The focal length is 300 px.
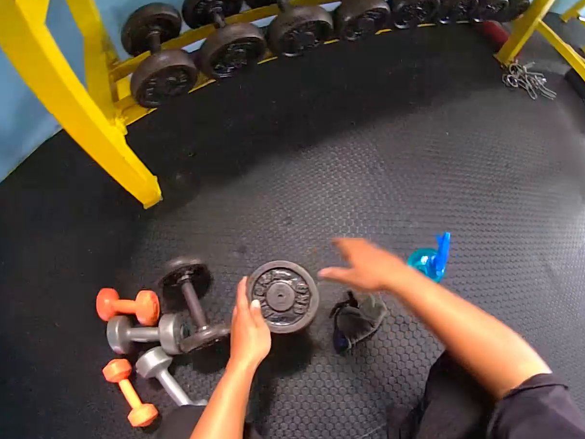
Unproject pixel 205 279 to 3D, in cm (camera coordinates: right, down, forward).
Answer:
(-21.3, 14.1, 68.8)

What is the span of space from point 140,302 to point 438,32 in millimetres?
1225

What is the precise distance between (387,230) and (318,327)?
0.308 metres

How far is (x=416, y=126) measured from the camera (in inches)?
33.54

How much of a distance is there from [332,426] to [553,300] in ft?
2.512

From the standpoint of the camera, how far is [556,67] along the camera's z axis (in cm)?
92.9

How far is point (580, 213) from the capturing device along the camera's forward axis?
2.430ft

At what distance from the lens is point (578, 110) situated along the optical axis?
2.962 feet

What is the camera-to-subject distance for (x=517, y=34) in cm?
81.2

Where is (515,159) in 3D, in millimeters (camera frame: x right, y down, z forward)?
(756, -214, 803)

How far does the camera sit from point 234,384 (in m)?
0.390

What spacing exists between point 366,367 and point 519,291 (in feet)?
1.656

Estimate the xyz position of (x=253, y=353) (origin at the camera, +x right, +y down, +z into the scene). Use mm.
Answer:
(-69, 208, 437)

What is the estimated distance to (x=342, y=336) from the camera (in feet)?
2.145

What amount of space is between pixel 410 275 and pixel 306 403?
0.445 meters

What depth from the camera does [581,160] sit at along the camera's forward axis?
0.808 metres

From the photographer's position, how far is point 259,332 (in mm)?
462

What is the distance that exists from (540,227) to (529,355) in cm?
72.8
